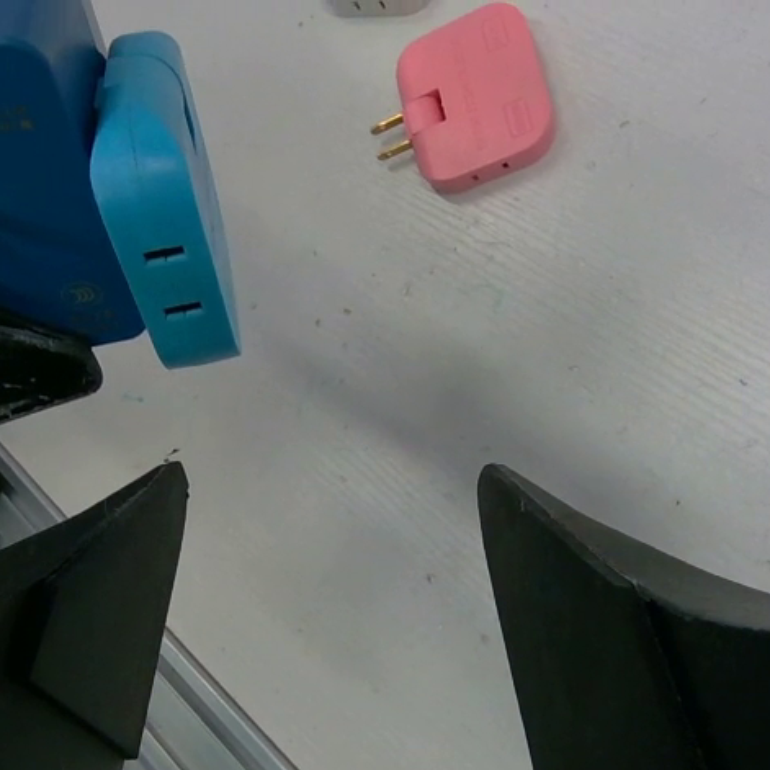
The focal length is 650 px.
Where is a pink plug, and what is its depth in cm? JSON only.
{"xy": [471, 80], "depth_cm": 25.6}
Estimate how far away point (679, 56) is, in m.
0.239
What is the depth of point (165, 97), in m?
0.111
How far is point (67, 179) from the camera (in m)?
0.108
